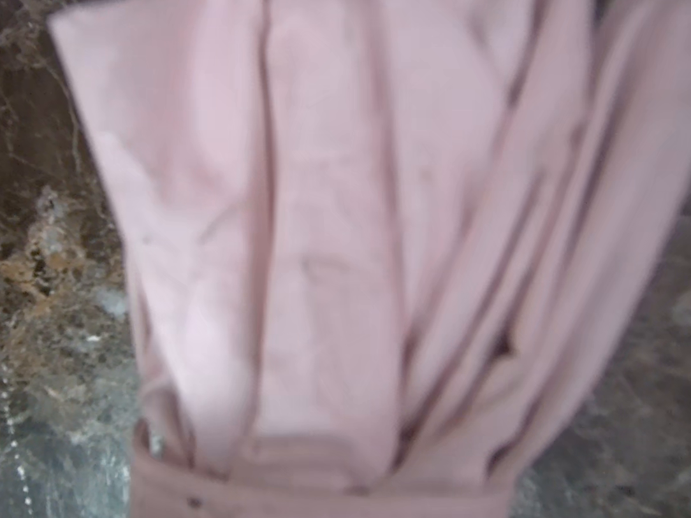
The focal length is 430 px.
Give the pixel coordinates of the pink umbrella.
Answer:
[312,203]

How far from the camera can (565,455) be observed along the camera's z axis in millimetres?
102

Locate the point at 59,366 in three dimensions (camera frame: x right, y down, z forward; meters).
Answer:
(-0.077, 0.027, 0.105)

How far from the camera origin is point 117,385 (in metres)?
0.105

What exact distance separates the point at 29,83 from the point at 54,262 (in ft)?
0.140

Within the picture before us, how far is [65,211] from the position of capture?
101 millimetres

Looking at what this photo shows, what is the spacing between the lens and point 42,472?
10.7 cm

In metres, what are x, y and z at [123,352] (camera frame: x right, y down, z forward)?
(-0.058, 0.023, 0.104)

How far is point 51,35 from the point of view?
0.320 ft

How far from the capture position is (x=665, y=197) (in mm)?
90

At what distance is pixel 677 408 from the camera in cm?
10.0

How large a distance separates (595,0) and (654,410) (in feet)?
0.261

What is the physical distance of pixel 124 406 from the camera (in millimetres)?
105

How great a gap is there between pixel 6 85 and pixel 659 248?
0.155m
